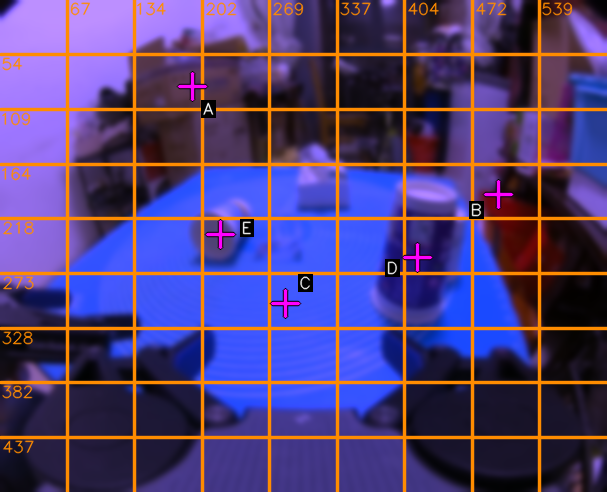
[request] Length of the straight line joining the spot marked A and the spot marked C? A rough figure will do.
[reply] 42 inches
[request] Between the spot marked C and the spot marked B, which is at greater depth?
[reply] the spot marked B
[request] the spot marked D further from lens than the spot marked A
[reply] no
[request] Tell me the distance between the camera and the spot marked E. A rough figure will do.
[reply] 14 inches
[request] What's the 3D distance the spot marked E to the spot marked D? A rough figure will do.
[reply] 9 inches
